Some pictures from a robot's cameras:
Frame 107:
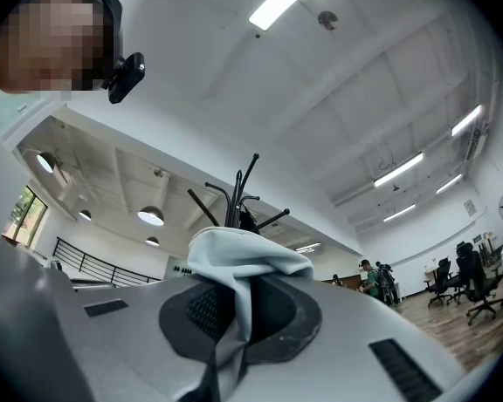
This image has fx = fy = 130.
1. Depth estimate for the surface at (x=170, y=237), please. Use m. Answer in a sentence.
Seen from the camera, the surface at (x=170, y=237) lies at a depth of 5.31 metres.
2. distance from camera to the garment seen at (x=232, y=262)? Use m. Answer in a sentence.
The garment seen at (x=232, y=262) has a depth from the camera of 0.09 metres.
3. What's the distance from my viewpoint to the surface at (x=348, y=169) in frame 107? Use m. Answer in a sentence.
The estimated depth of the surface at (x=348, y=169) in frame 107 from the camera is 2.81 metres.
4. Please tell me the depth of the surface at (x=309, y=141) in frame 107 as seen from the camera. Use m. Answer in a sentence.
Along the camera's viewing axis, the surface at (x=309, y=141) in frame 107 is 2.44 metres out.
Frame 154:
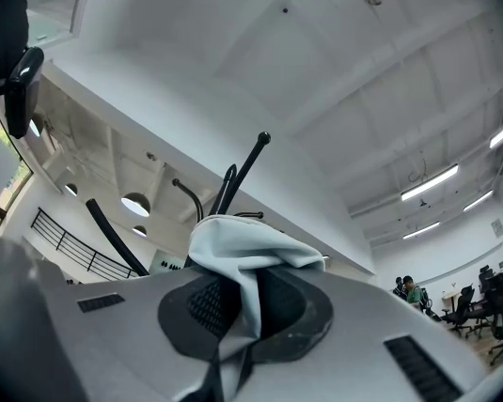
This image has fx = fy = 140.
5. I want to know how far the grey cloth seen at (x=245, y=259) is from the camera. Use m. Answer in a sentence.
The picture puts the grey cloth seen at (x=245, y=259) at a depth of 0.09 metres.
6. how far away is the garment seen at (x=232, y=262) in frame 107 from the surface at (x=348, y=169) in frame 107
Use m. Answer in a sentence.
The distance of the surface at (x=348, y=169) in frame 107 from the garment seen at (x=232, y=262) in frame 107 is about 3.70 metres.
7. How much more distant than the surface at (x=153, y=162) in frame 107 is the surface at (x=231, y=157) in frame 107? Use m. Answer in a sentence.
Seen from the camera, the surface at (x=231, y=157) in frame 107 lies further off than the surface at (x=153, y=162) in frame 107 by about 0.50 metres.
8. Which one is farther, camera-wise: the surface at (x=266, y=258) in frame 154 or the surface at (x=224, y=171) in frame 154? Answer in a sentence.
Depth comparison of the surface at (x=266, y=258) in frame 154 and the surface at (x=224, y=171) in frame 154: the farther is the surface at (x=224, y=171) in frame 154.
